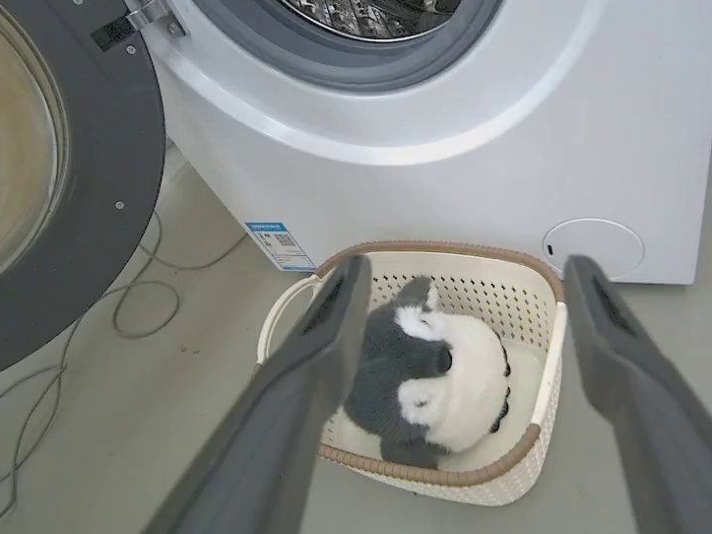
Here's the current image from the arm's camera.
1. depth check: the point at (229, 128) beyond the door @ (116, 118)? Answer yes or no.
Yes
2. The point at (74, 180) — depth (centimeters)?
49.7 cm from the camera.
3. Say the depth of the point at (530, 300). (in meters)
Somewhere near 0.504 m.
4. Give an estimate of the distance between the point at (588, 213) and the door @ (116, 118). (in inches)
Roughly 18.9 in in a straight line.
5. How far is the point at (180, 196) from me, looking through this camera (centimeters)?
Around 123.1 cm.
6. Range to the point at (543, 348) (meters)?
Looks like 0.536 m.
